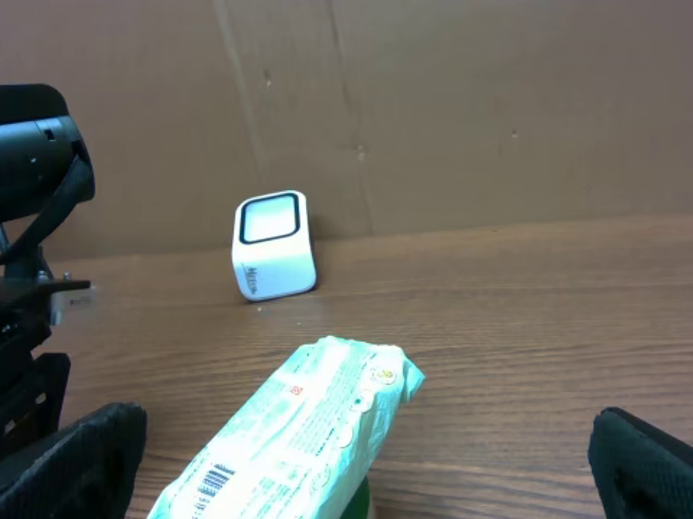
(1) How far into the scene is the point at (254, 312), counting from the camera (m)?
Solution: 0.53 meters.
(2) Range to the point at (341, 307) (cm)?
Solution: 50 centimeters.
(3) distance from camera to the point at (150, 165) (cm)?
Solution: 71 centimeters.
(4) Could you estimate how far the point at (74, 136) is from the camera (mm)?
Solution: 270 millimeters.
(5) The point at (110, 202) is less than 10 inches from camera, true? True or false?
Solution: False.
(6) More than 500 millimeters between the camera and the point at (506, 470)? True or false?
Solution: False.
